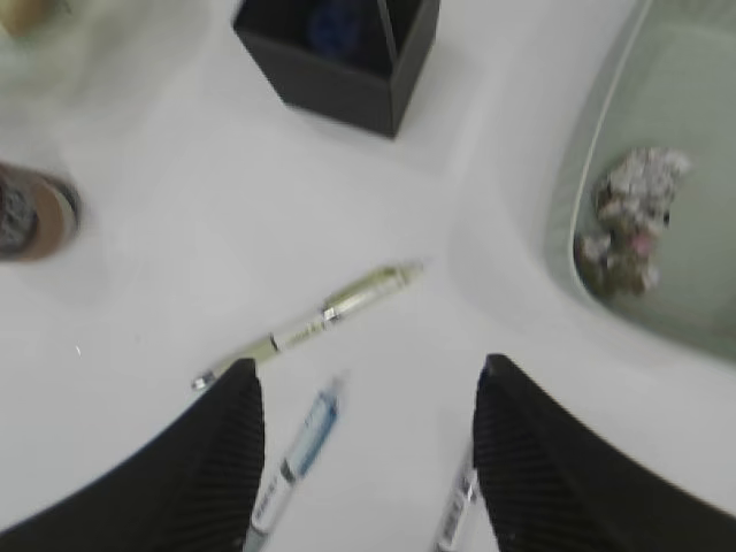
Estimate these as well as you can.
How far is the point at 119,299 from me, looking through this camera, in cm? About 34 cm.
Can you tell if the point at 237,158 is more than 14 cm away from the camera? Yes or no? Yes
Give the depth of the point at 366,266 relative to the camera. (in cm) It's 33 cm away.
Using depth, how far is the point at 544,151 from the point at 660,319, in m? About 0.11 m, straight-line.
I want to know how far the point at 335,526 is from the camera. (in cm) Its depth is about 32 cm.
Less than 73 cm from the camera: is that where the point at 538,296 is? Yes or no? Yes
